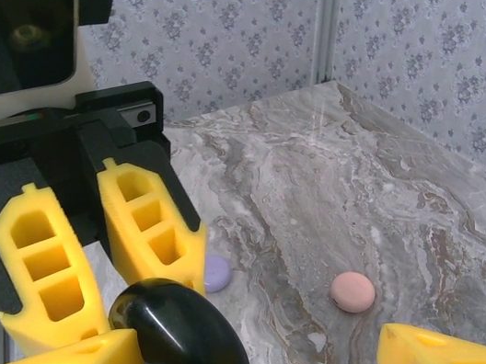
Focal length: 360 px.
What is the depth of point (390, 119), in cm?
72.3
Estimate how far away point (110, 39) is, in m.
0.65
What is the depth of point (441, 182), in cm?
57.2
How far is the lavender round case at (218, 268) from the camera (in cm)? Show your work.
Actual size ≈ 4.3 cm
Edge pixels: (218, 255), (218, 290)
Size in the image = 290 - 255 = 35 px
Depth = focal length * actual size / size in the image = 360 * 4.3 / 35 = 44.2 cm
